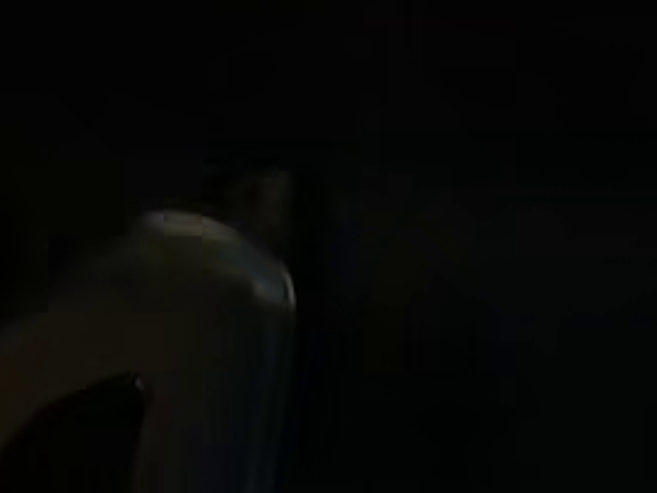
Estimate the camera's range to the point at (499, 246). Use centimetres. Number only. 61.8
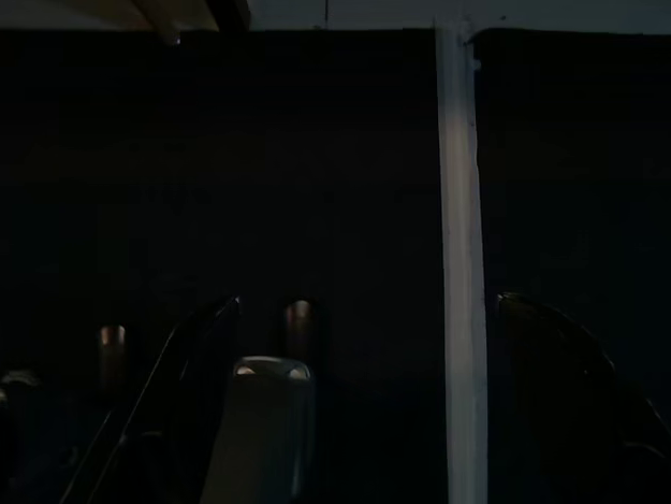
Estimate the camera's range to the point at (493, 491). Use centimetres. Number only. 64.2
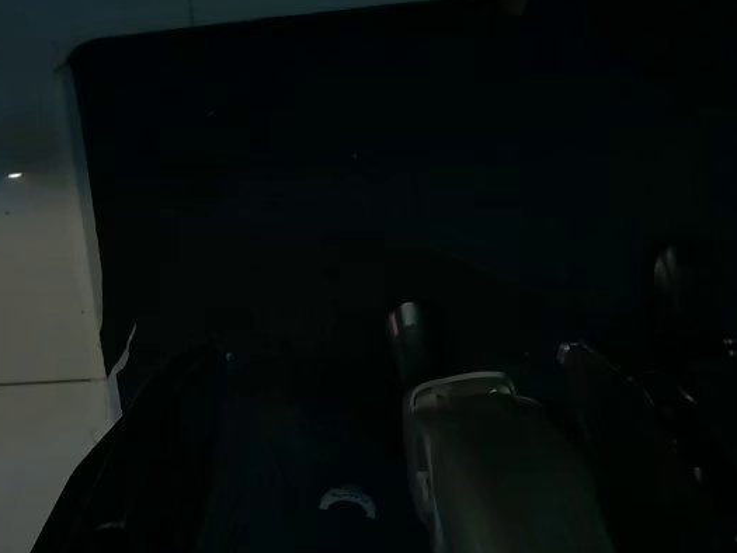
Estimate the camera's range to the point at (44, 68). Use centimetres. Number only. 63.6
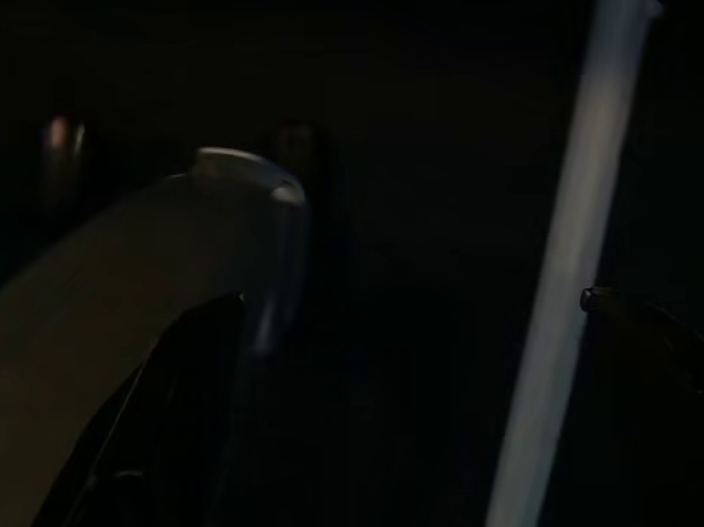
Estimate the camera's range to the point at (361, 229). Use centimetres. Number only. 61.5
